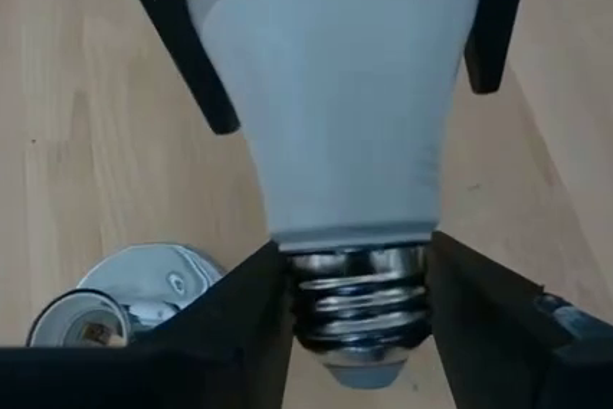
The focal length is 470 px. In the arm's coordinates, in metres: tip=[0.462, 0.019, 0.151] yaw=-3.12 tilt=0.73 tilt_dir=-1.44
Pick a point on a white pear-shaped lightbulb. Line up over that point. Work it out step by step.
White pear-shaped lightbulb: pixel (337, 126)
Going straight down, the gripper lands at: (362, 254)
Error right in the picture ≈ -0.003 m
Error up in the picture ≈ 0.016 m
Picture right, in the arm's axes = (cos(yaw), sin(yaw)) = (cos(-3.12), sin(-3.12)) = (-1.000, -0.022)
Picture up, in the arm's axes = (-sin(yaw), cos(yaw)) = (0.022, -1.000)
Move = error right × picture right + error up × picture up = -0.003 × (-1.000, -0.022) + 0.016 × (0.022, -1.000) = (0.003, -0.016) m
Target = tip + move = (0.462, 0.019) + (0.003, -0.016) = (0.465, 0.003) m
Length of the move = √(0.003² + (-0.016)²) = 0.016 m
Lined up already (within 0.02 m)? 0.016 < 0.02, so yes
